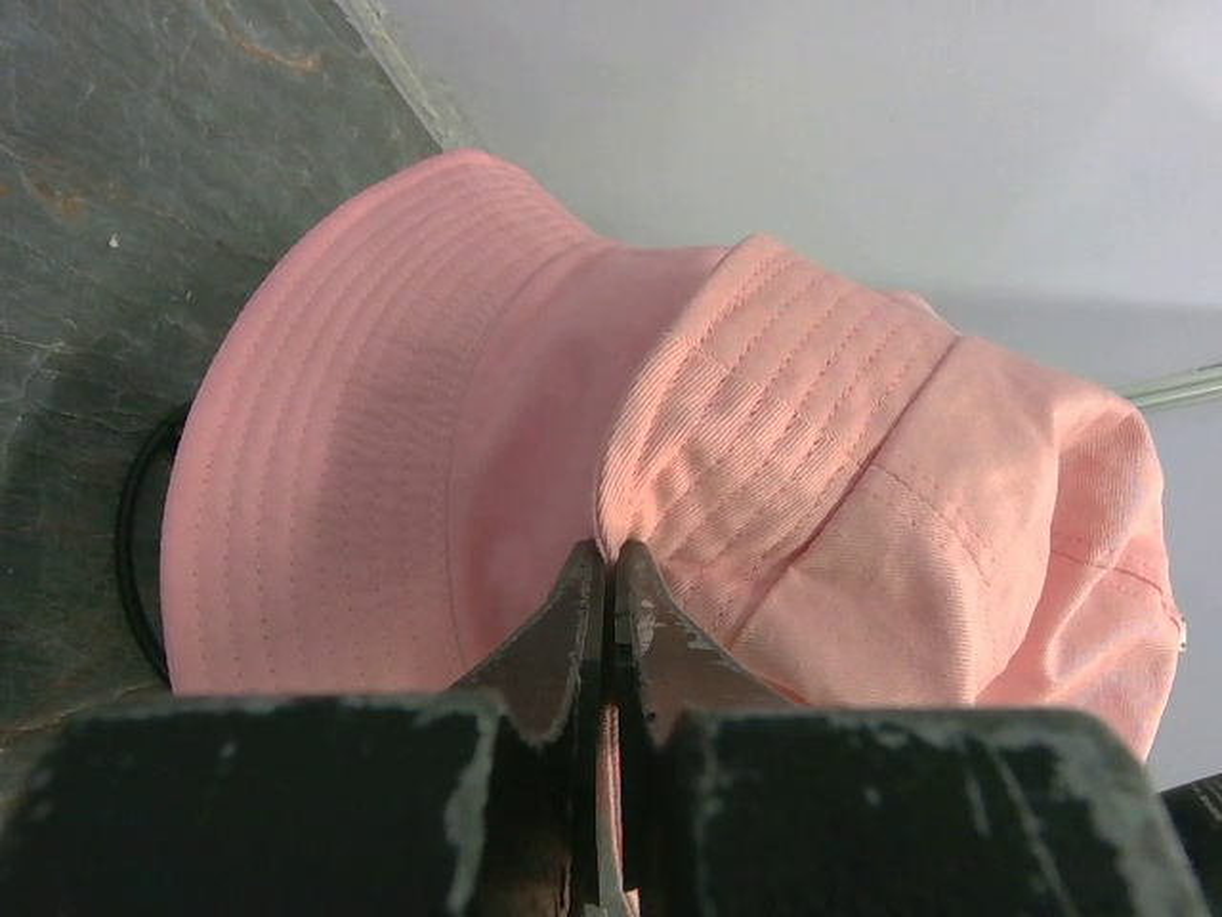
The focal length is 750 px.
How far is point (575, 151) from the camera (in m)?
0.57
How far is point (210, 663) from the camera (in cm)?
15.9
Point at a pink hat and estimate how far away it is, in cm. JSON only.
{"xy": [464, 386], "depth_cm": 18.8}
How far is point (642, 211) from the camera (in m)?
0.63
